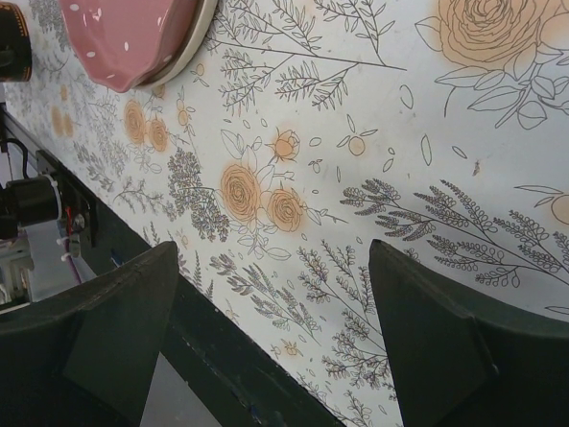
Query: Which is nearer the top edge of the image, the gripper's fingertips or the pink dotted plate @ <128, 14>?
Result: The pink dotted plate @ <128, 14>.
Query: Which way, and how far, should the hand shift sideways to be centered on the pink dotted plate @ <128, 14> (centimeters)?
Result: Left 10.7cm.
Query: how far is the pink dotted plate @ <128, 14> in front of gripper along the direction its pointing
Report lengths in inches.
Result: 7.7in.
